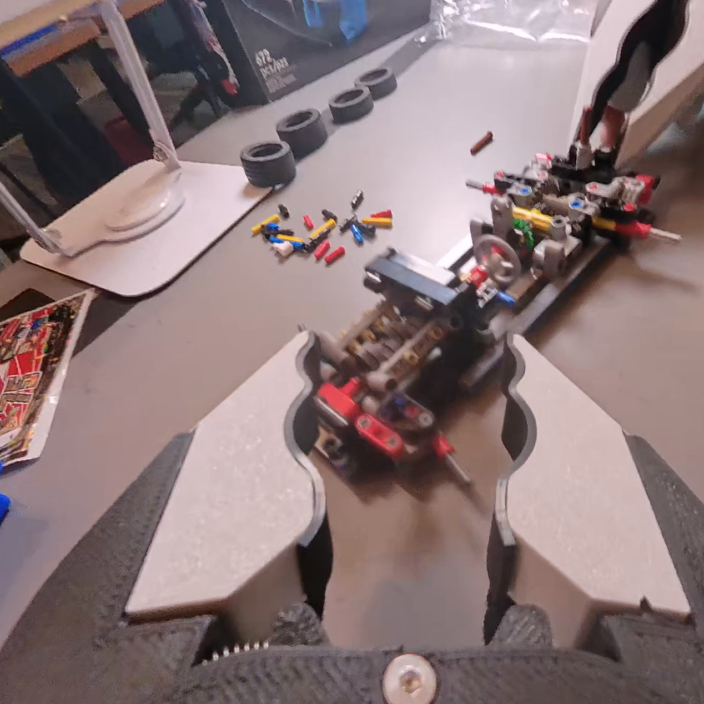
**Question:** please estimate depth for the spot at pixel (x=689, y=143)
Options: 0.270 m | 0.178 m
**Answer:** 0.270 m

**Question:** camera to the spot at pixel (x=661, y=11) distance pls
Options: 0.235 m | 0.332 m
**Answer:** 0.235 m

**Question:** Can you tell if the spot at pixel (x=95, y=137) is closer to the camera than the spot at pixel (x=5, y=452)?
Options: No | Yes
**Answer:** No

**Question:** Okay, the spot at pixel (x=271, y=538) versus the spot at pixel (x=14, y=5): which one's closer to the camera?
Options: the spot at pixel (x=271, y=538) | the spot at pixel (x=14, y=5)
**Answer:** the spot at pixel (x=271, y=538)

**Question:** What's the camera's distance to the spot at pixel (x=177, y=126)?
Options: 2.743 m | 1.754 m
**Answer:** 2.743 m

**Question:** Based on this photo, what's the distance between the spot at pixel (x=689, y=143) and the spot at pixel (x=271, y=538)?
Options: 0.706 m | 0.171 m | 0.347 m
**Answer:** 0.347 m

